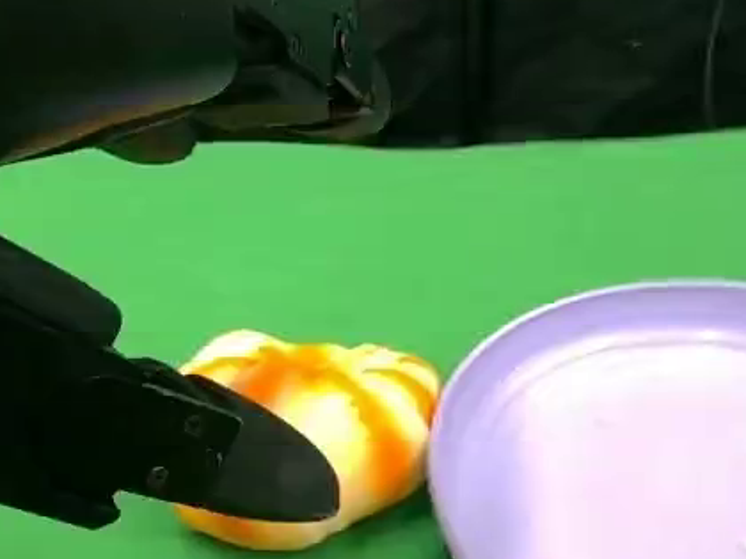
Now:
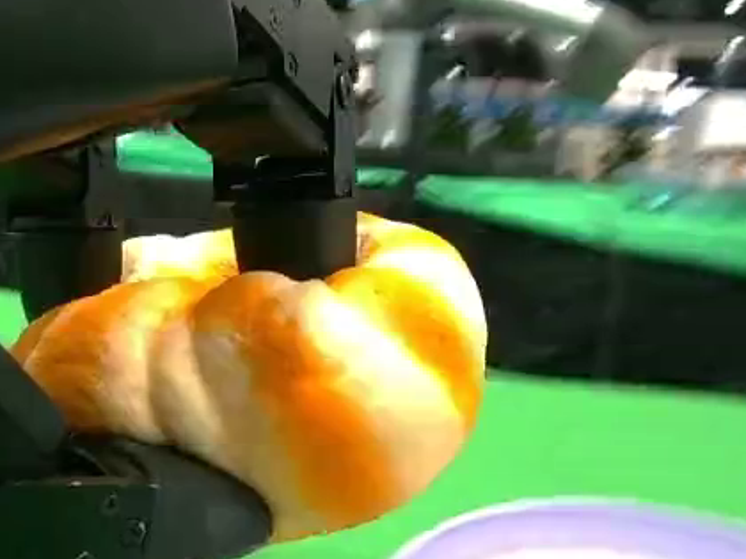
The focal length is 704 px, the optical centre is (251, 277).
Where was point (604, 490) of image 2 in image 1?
[666, 258]
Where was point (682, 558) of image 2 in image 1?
[718, 324]
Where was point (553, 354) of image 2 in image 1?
[651, 82]
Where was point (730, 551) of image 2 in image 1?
out of view
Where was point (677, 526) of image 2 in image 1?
[714, 298]
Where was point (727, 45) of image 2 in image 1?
out of view
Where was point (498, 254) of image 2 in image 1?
out of view
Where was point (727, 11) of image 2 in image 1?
out of view
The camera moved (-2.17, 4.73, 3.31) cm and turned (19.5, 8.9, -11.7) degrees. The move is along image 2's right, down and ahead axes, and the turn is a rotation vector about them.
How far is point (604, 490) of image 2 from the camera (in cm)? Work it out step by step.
In image 1: (666, 258)
Lens distortion: small
Without the rotation = (666, 258) rotated by (-19.5, -8.9, 11.7) degrees = (523, 571)
Disparity in x = 523 - 604 = -81 px
Pixels from centre = 523 - 251 = 272 px
Depth = (focal length * move right - pixels from centre * move ahead) / disparity = (704 * (-2.17) - 272 * 3.31) / (-81) = (-1527.68 - 900.32) / (-81) = -2428 / (-81) = 30.0 cm
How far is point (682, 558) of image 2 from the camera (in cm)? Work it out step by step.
In image 1: (718, 324)
Lens distortion: too large to triangulate
Depth by eye: about 22.9 cm
